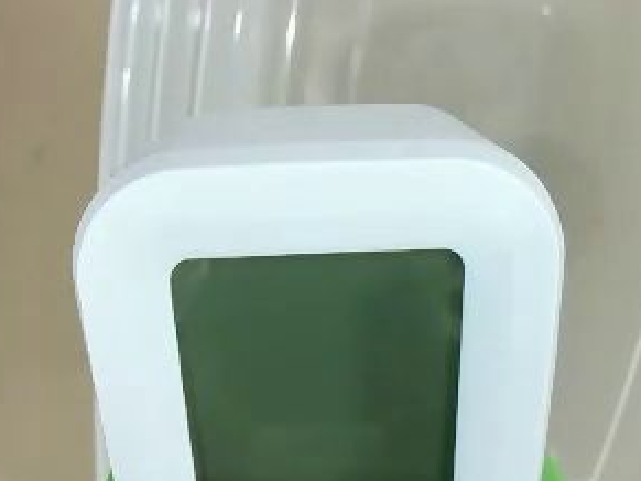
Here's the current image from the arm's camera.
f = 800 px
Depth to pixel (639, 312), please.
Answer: 27.4cm.
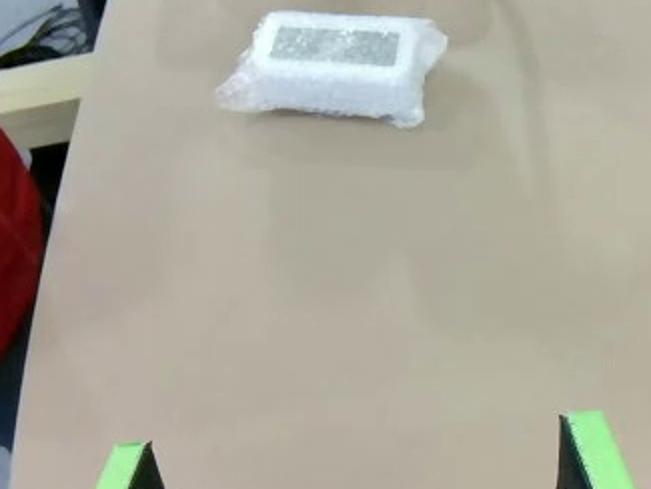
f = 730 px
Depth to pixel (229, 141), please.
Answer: 63.5cm.
